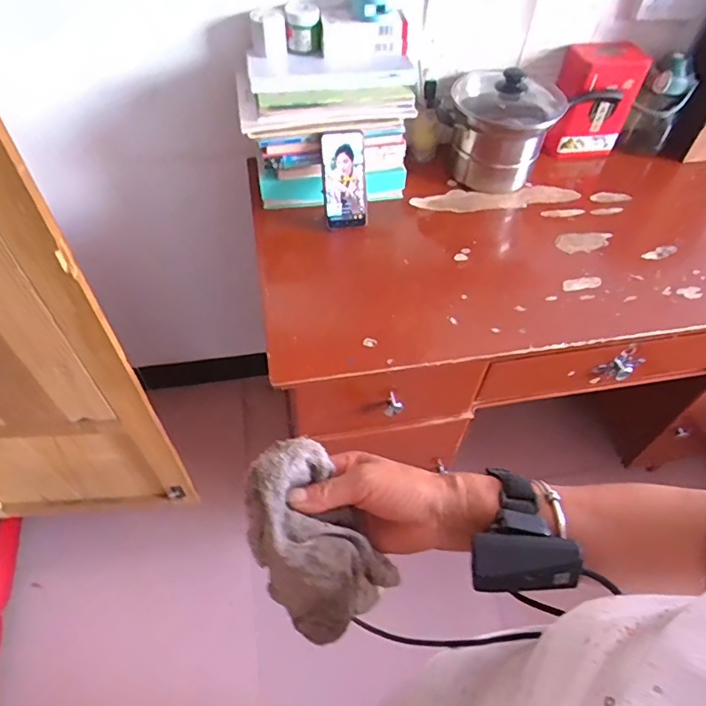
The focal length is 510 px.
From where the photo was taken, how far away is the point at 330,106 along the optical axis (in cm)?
83.7

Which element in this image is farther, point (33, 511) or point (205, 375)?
point (205, 375)

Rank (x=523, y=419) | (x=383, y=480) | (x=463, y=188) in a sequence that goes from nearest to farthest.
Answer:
(x=383, y=480)
(x=463, y=188)
(x=523, y=419)

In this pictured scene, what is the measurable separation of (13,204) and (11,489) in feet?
2.749

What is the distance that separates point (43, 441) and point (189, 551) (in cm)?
60.3

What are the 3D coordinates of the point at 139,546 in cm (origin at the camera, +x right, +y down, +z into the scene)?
(-60.1, 54.6, 143.5)

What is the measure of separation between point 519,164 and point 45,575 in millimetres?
1490

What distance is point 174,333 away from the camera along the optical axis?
152.7 centimetres

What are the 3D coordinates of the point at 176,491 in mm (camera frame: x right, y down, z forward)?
(-402, 315, 1158)

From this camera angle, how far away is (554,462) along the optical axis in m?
1.499

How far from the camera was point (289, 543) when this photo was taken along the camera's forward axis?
1.144ft

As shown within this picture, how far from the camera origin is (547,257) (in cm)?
108.0

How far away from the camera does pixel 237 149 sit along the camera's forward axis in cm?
111.0

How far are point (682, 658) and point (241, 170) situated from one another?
1171 millimetres

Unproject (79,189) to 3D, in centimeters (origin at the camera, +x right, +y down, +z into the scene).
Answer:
(-65.0, -38.8, 120.9)

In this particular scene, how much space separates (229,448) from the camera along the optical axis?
162.7 centimetres

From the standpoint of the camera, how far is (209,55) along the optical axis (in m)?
0.943

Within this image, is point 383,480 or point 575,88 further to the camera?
point 575,88

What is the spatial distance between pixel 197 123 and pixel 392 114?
465 millimetres

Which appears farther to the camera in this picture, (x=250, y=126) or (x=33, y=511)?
(x=33, y=511)

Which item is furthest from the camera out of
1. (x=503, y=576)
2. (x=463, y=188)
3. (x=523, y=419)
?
(x=523, y=419)

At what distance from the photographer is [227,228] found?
1321 mm

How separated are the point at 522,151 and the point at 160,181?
2.711ft
